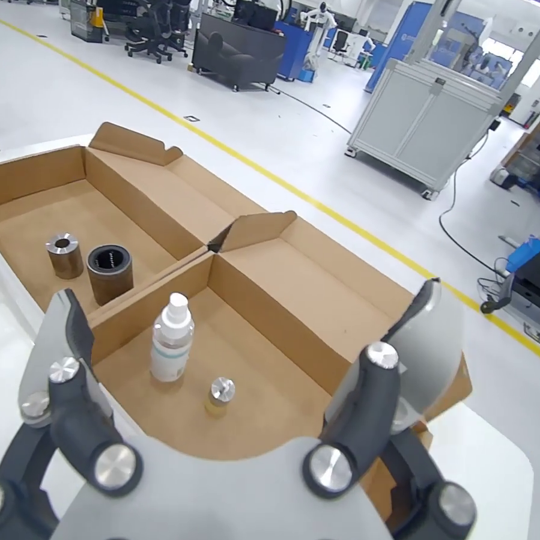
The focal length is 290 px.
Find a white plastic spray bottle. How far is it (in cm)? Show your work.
Location: (173, 339)
Edge pixels: (152, 335), (193, 339)
Size in pixels = √((193 - 152)² + (339 - 335)²) = 41 px
Actual size ≈ 3.8 cm
Depth = focal length · actual size / size in pixels = 290 · 3.8 / 41 = 26.9 cm
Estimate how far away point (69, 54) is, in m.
2.908
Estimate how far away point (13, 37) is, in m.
2.922
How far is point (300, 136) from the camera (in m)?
2.832
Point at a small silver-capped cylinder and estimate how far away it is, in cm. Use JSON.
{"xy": [220, 394], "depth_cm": 28.9}
